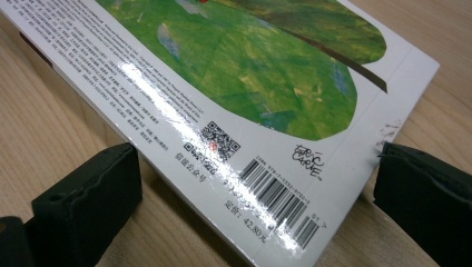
Along the viewing direction, how far away is the book?
a. 5.7 cm b. 2.4 cm c. 8.8 cm d. 3.7 cm
-> c.
what's the real distance the QR code at (222,144) to the book at (259,91)
a. 0.2 cm b. 1.1 cm c. 0.5 cm d. 2.5 cm
-> d.
I need the length of the QR code. Give it in cm.
-> 1.3 cm
